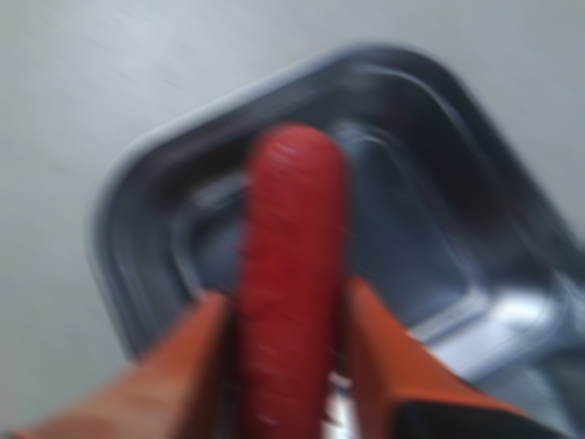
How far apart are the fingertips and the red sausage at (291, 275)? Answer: roughly 2.4 centimetres
